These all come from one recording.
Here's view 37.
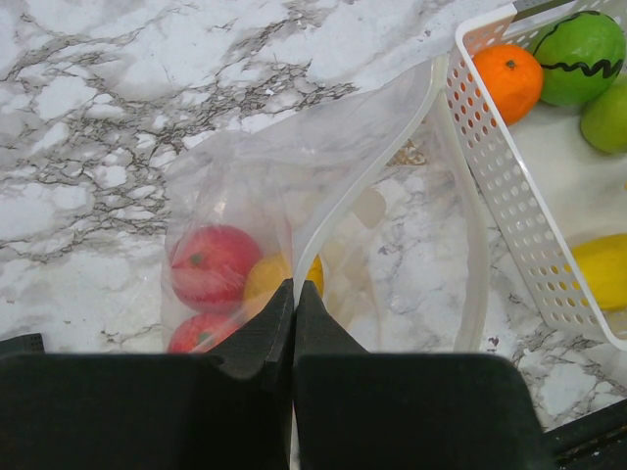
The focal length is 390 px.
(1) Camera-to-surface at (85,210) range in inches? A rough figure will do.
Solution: ~14 inches.
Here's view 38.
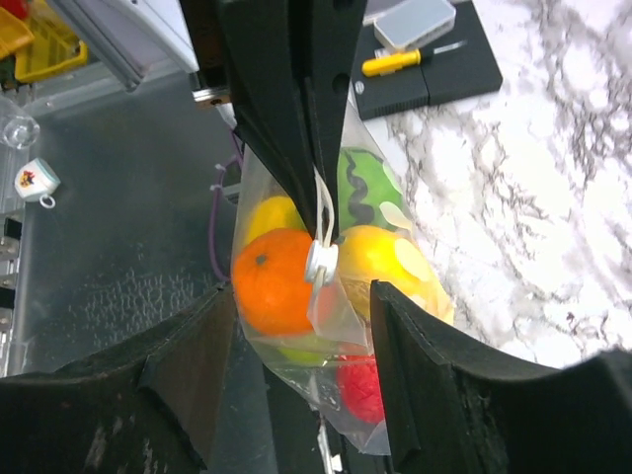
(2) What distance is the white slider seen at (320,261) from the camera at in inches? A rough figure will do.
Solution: ~7 inches.
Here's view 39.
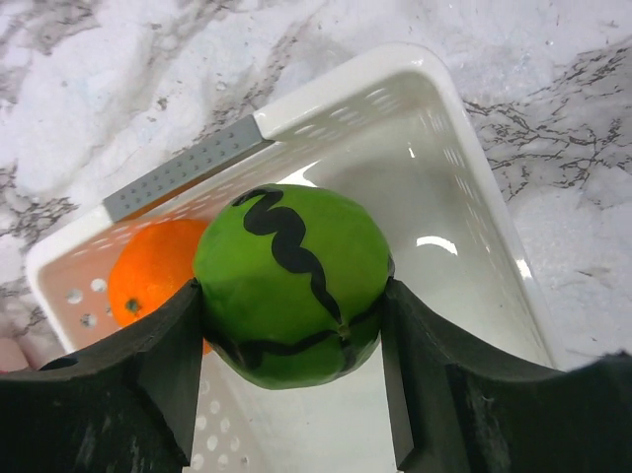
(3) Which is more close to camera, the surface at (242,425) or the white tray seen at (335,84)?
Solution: The white tray seen at (335,84).
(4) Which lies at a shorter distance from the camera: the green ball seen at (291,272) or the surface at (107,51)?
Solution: The green ball seen at (291,272).
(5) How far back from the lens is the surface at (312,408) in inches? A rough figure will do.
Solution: ~10 inches.
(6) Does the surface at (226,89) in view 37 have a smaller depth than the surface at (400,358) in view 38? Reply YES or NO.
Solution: NO.
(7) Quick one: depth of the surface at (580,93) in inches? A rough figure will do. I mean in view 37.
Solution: ~14 inches.
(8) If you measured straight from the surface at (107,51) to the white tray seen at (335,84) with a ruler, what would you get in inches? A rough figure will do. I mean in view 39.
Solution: ~7 inches.
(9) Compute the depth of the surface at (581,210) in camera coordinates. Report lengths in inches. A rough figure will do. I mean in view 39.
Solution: ~8 inches.
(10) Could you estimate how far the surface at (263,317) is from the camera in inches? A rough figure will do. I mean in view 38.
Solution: ~9 inches.
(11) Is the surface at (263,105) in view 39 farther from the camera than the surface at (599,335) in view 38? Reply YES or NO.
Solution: NO.
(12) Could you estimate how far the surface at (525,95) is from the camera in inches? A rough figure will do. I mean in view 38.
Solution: ~21 inches.
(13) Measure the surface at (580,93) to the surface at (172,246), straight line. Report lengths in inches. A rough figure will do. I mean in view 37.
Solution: ~16 inches.
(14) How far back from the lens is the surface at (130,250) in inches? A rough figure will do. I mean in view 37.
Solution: ~14 inches.
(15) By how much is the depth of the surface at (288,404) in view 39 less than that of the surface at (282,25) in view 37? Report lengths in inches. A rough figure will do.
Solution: 5 inches.
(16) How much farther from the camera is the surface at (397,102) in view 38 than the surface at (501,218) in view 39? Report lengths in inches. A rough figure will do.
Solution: 16 inches.
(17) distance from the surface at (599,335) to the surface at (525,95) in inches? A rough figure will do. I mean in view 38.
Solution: ~13 inches.
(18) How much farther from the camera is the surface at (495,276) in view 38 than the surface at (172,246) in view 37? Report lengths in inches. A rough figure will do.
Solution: 4 inches.
